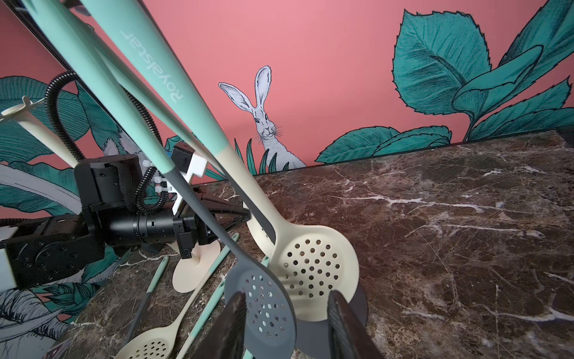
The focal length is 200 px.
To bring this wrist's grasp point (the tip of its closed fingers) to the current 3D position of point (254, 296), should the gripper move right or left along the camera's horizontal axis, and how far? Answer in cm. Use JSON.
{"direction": "left", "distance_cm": 2.5}

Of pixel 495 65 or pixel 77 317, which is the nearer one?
pixel 495 65

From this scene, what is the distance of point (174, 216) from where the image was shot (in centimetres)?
27.9

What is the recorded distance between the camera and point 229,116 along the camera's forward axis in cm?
63.3

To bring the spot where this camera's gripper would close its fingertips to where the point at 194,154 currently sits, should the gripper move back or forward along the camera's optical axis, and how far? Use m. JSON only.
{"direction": "forward", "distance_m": 0.174}

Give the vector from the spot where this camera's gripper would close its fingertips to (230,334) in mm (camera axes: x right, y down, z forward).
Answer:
(-19, -3, -28)

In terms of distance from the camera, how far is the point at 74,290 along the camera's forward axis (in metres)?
0.61

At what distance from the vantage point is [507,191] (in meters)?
0.34

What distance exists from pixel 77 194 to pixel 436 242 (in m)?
0.95

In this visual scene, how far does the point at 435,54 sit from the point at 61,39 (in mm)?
532

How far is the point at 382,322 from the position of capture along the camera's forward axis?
0.28 metres

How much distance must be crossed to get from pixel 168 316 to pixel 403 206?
0.55 m

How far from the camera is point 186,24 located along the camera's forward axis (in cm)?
49.4

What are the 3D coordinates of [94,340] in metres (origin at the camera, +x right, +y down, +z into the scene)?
(-0.456, 0.350, 0.481)

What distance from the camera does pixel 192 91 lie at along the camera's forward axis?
0.11 meters

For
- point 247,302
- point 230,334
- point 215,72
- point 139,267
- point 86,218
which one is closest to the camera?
point 230,334

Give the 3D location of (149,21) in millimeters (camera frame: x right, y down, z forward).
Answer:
(-61, -69, 90)

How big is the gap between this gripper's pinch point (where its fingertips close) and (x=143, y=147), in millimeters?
116

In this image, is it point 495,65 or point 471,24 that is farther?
point 495,65

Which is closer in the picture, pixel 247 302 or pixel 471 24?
pixel 247 302

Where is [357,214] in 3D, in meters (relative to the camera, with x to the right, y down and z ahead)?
(0.155, 0.060, 0.427)

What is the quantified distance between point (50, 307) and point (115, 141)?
504mm

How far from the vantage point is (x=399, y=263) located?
0.33 metres

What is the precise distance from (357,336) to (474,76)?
543 mm

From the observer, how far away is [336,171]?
55.1cm

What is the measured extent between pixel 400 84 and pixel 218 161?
47.6cm

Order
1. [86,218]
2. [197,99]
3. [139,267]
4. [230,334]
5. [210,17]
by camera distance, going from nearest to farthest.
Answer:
[230,334]
[197,99]
[86,218]
[210,17]
[139,267]
